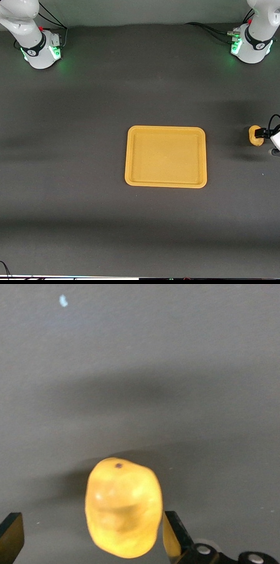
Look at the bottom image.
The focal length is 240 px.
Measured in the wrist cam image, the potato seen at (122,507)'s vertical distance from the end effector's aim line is 15 millimetres up.
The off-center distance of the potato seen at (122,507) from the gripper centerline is 20 millimetres to the right.
